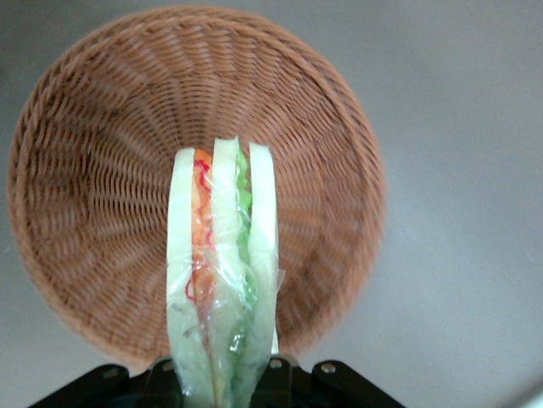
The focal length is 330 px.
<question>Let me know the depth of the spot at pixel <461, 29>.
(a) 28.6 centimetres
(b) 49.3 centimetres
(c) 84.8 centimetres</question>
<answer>a</answer>
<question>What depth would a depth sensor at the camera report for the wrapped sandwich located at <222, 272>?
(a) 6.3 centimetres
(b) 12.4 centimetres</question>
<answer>b</answer>
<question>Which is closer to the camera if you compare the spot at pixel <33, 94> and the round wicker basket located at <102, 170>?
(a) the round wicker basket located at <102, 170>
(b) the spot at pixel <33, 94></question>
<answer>b</answer>
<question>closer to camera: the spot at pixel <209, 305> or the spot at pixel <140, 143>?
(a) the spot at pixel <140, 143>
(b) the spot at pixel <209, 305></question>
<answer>b</answer>
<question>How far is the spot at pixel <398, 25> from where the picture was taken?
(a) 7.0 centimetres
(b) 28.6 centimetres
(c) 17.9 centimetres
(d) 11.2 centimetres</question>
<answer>b</answer>
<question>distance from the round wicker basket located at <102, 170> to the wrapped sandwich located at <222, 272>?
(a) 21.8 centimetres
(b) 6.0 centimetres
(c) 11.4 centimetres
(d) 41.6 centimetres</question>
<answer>a</answer>
